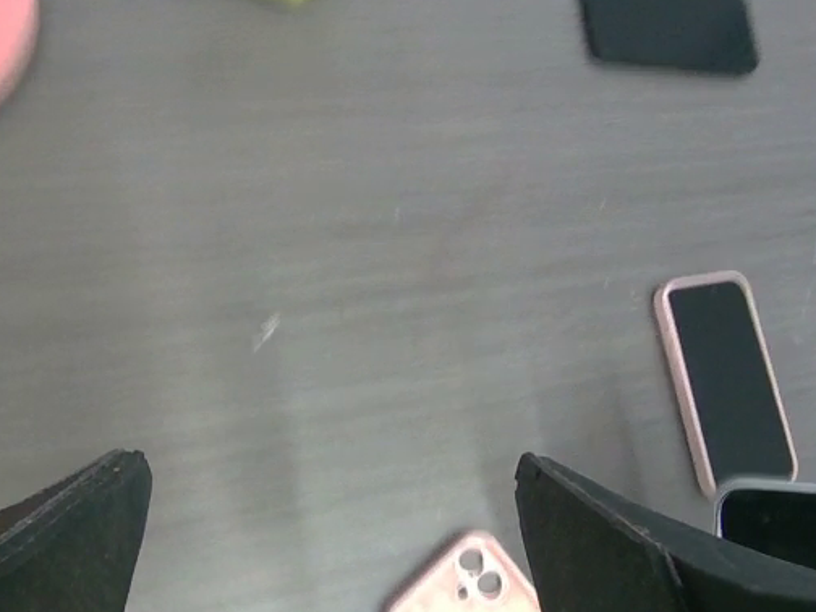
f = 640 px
length of the dark phone at [735, 420]	14.2cm
sensor-to-dark phone at [735, 420] distance	43.0cm
